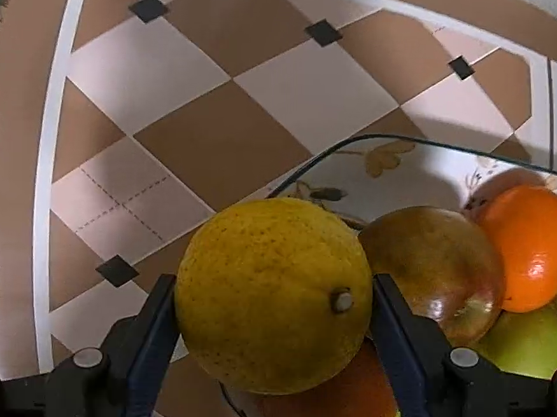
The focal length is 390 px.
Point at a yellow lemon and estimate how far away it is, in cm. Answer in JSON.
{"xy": [275, 280], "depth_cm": 8.8}
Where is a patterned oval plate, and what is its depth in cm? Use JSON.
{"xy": [366, 176], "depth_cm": 16.4}
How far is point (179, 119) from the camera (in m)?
0.165
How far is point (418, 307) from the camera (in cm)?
11.9
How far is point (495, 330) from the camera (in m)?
0.164
